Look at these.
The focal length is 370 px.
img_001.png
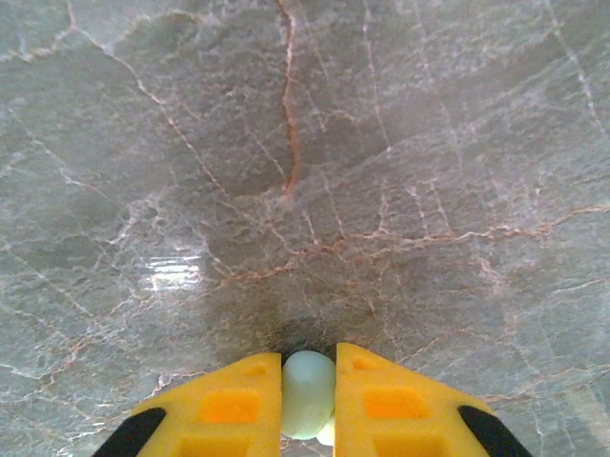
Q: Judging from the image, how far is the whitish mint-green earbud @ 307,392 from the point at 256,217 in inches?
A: 1.6 in
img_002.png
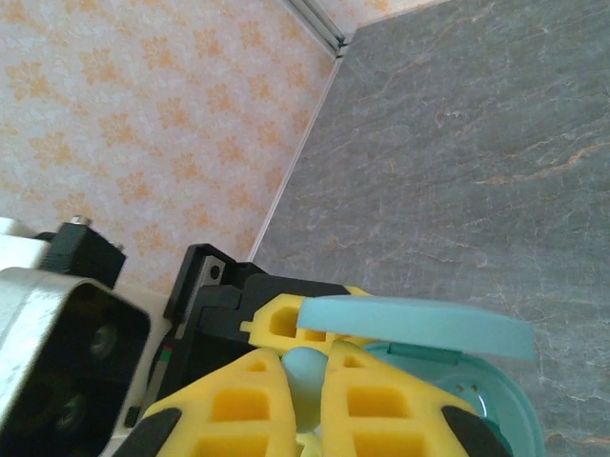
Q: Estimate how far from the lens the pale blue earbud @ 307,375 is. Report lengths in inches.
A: 3.2 in
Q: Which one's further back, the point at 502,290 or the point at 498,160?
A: The point at 498,160
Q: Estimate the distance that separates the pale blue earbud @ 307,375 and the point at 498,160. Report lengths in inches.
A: 17.0 in
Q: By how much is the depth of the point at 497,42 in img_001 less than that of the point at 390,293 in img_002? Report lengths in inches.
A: 15.8 in
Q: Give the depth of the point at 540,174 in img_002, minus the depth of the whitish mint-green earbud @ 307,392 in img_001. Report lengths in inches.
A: 12.3 in
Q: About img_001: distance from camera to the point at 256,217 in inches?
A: 2.9 in
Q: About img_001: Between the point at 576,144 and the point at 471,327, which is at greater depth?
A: The point at 471,327
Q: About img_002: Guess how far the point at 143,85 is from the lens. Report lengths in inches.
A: 23.7 in
